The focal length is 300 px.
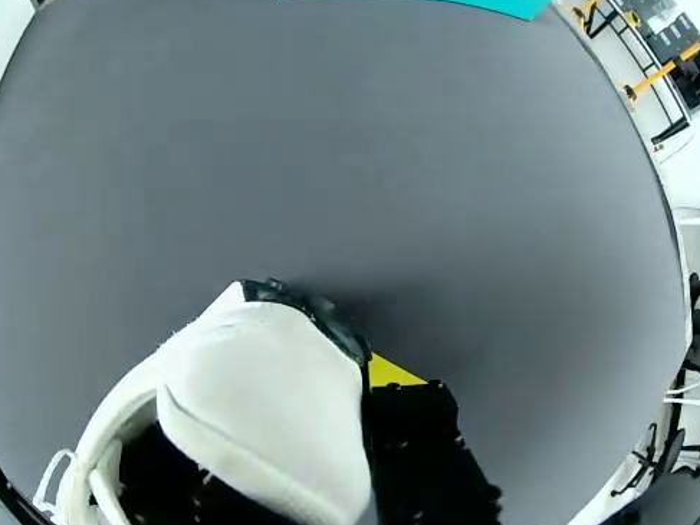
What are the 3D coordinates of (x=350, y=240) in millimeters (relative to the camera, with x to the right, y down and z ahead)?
(0, -14, 192)

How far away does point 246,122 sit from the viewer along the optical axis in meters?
0.189

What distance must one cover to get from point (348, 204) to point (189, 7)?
0.904 ft

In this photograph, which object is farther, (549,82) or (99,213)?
(549,82)

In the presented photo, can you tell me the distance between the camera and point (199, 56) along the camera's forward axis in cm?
18.8

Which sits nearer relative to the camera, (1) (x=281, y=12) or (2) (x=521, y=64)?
(1) (x=281, y=12)

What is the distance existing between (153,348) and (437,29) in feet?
1.263

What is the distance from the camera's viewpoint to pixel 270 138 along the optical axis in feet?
0.626

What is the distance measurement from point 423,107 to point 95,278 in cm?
28.3

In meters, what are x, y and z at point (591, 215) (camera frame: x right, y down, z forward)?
(0.263, -0.047, 0.248)

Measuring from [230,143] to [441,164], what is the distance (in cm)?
15.6

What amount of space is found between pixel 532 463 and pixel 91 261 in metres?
0.399

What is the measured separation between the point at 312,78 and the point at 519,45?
297 millimetres

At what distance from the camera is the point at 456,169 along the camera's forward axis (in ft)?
0.710

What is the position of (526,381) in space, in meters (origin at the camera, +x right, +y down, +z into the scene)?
(0.145, 0.101, 0.205)

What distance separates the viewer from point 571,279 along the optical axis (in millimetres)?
228

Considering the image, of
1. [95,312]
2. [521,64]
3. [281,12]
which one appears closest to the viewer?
[95,312]

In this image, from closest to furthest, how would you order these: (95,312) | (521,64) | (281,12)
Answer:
(95,312)
(281,12)
(521,64)

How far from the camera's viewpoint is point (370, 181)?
0.658 feet

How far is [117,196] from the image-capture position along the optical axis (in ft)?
0.536

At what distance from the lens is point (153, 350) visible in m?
0.157

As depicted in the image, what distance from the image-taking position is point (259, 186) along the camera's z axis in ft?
0.608

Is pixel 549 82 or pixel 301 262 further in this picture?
pixel 549 82
